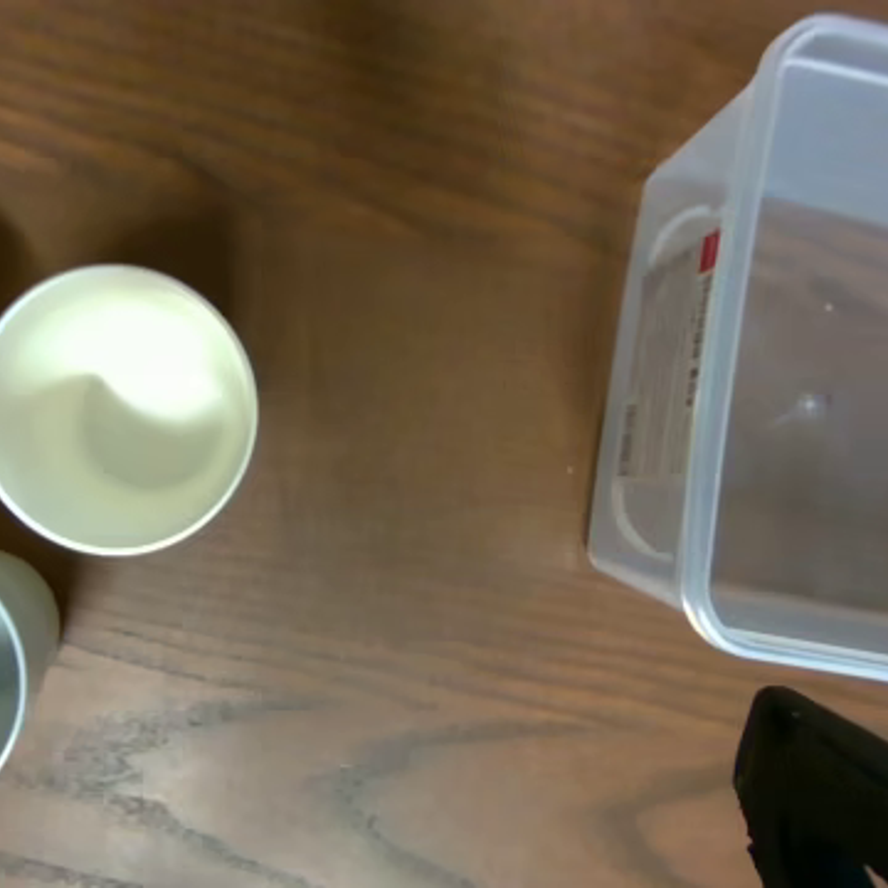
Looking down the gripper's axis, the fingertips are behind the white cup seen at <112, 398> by 20 centimeters.
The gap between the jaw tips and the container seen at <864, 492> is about 32 centimeters.
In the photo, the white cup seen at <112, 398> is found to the left of the gripper.
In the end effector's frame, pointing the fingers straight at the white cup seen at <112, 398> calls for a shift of 9 centimeters left and 4 centimeters down.
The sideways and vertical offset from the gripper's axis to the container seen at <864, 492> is 22 centimeters right and 9 centimeters down.
